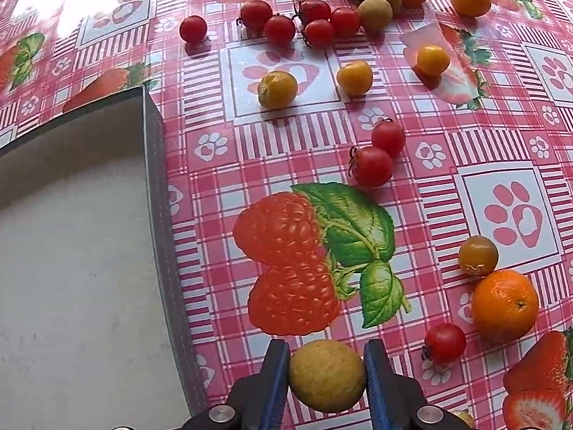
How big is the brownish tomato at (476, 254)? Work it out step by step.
True span: about 2.3 cm
Endpoints: (470, 236), (484, 277)
Span in pixels = sqrt((484 - 470)^2 + (277 - 236)^2) = 43 px
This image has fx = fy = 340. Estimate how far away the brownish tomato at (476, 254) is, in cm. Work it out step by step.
Distance from the camera = focal length * true span / span in pixels = 340 * 2.3 / 43 = 18.2 cm
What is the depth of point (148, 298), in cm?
16.2
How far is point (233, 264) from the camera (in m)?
0.17
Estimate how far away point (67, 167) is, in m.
0.17
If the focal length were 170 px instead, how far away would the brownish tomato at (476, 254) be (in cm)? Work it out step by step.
Distance from the camera = focal length * true span / span in pixels = 170 * 2.3 / 43 = 9.1 cm
